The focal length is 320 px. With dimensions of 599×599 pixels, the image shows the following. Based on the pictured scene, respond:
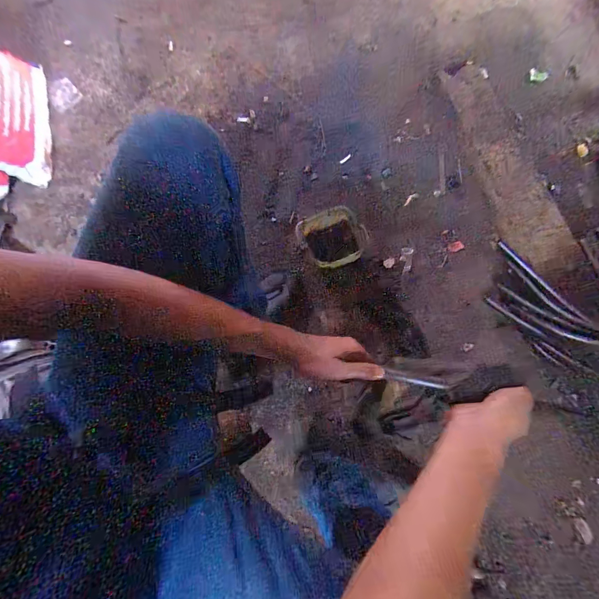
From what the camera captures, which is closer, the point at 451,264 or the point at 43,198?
the point at 451,264

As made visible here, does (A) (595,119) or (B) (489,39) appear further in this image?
(B) (489,39)

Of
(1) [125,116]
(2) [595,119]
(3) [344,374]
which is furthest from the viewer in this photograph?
(1) [125,116]

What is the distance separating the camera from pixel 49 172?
96.5 cm

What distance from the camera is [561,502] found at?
0.606 meters

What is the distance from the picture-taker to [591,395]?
58.3cm

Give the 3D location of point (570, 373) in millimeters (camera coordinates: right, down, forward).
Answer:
(513, 140, 580)

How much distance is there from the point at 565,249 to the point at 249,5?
4.179 feet

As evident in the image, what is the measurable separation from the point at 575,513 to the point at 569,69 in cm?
120.2

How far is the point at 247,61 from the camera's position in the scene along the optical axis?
1.074 metres

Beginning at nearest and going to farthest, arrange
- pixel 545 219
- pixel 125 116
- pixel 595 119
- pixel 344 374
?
pixel 344 374
pixel 545 219
pixel 595 119
pixel 125 116

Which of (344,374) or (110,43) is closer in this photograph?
(344,374)

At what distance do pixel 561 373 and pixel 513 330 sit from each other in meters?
0.114

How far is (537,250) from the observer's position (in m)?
0.740

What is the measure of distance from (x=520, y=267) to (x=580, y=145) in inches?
19.01

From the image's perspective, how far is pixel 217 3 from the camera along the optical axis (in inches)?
42.80

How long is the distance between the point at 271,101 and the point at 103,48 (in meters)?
0.659

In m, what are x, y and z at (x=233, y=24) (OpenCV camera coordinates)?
(-0.219, -0.924, 1.104)

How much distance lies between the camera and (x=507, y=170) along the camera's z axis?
0.827 metres

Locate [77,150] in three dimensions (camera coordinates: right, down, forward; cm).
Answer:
(-70.7, -47.6, 105.4)

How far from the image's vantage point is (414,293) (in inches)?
30.66

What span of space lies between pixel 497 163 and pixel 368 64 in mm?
674

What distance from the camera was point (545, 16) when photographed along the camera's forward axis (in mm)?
1043
